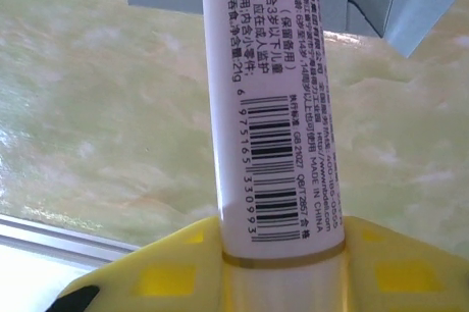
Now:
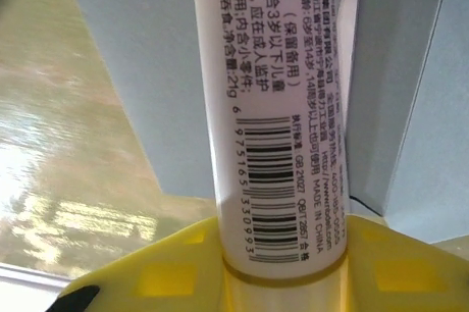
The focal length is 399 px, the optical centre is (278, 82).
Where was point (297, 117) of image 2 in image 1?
moved
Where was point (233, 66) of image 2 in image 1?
moved
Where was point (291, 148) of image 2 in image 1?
moved
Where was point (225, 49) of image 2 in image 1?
moved
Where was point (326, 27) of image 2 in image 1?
moved
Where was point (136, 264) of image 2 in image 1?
on the gripper
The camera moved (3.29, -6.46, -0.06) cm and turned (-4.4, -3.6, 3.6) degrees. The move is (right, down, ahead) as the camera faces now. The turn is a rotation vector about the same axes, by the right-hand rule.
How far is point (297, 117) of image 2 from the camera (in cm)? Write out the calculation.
Match in image 1: it moved, so can't triangulate
Depth by eye ≈ 6.7 cm
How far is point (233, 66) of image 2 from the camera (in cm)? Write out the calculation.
Match in image 1: it moved, so can't triangulate
Depth by eye ≈ 6.7 cm
